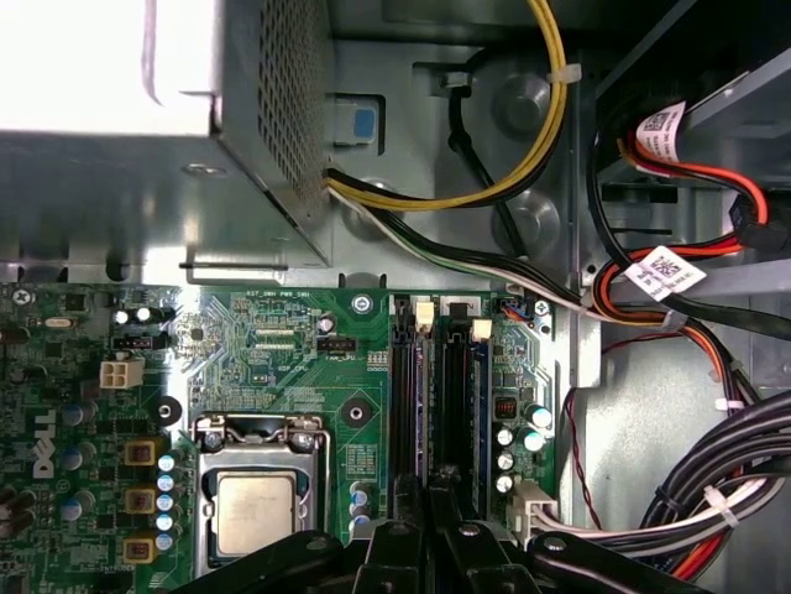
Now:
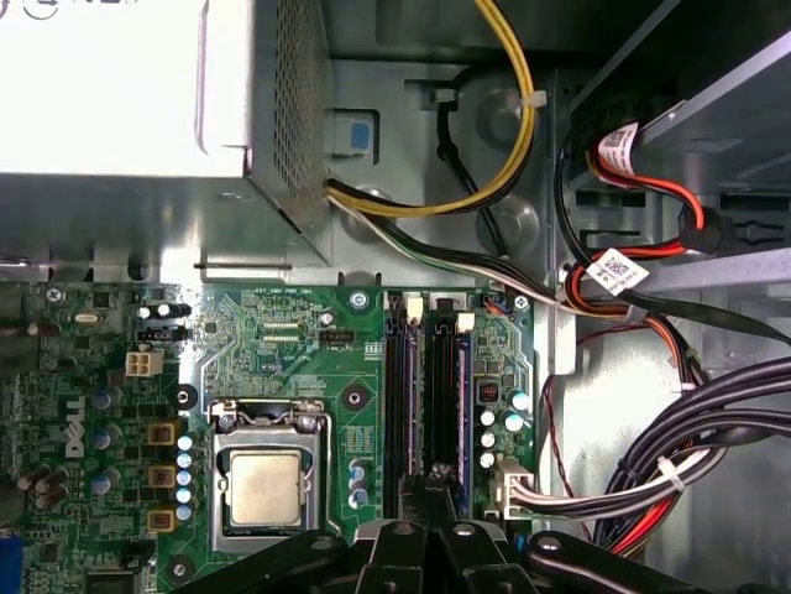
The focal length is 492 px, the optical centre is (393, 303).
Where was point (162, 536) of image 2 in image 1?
[140, 567]
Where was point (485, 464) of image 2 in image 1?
[502, 488]
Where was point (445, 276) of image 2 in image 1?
[457, 278]
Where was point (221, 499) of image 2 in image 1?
[207, 526]
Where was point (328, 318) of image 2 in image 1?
[327, 324]
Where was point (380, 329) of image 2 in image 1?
[385, 337]
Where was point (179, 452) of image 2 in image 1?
[160, 473]
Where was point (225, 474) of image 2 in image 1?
[211, 498]
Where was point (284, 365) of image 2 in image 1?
[279, 376]
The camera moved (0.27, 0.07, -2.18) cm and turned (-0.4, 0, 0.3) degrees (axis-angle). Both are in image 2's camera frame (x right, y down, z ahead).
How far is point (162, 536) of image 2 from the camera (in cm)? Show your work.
In image 1: (140, 567)
Lens distortion: small
With the camera's turn undone = (140, 567) rotated by (0.4, 0, -0.3) degrees = (142, 564)
Parallax in y = 564 - 536 = 28 px
Pixels from centre = 564 - 303 = 261 px
Depth = (focal length × move down - pixels from centre × move ahead) / parallax = (492 × 0.07 - 261 × (-2.18)) / 28 = (34.44 - (-568.98)) / 28 = 603.42 / 28 = 21.6 cm
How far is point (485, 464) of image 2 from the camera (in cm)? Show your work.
In image 1: (502, 488)
Lens distortion: small
With the camera's turn undone = (502, 488) rotated by (0.4, 0, -0.3) degrees = (503, 484)
Parallax in y = 484 - 464 = 20 px
Pixels from centre = 484 - 303 = 181 px
Depth = (focal length × move down - pixels from centre × move ahead) / parallax = (492 × 0.07 - 181 × (-2.18)) / 20 = (34.44 - (-394.58)) / 20 = 429.02 / 20 = 21.5 cm
